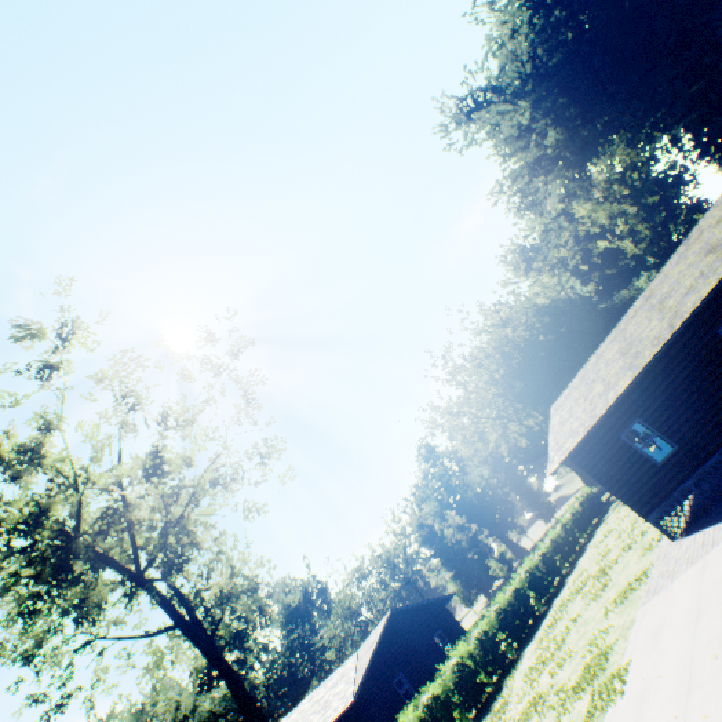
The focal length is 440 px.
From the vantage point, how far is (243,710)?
17.4 m

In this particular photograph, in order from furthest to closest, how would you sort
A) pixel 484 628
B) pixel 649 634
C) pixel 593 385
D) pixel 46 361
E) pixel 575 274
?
pixel 575 274 > pixel 484 628 > pixel 593 385 > pixel 46 361 > pixel 649 634

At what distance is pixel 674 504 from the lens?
1669 centimetres

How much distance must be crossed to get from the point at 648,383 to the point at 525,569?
836 inches

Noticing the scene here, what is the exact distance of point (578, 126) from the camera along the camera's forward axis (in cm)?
3281

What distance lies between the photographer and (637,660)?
11.7m

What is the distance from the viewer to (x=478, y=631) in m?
26.4

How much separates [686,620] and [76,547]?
20102 millimetres

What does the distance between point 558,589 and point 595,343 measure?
77.3ft

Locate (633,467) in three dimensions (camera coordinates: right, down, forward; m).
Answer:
(10.50, 4.04, 17.32)

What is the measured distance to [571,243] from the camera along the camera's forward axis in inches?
2027

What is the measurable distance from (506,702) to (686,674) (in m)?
13.1

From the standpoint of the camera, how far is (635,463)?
56.6 feet

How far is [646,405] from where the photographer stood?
1676 centimetres

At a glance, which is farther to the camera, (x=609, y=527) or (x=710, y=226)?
(x=609, y=527)

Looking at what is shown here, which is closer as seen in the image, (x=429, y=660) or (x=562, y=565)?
(x=429, y=660)

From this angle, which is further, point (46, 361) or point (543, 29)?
point (543, 29)

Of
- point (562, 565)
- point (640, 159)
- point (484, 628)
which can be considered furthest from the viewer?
point (640, 159)

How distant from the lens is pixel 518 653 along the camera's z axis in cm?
2533

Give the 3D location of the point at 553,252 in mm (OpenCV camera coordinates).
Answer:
(25353, -14465, 57663)

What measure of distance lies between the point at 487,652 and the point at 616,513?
52.5 ft

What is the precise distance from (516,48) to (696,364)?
112ft

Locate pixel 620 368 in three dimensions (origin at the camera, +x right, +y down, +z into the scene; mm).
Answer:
(10233, 228, 17485)
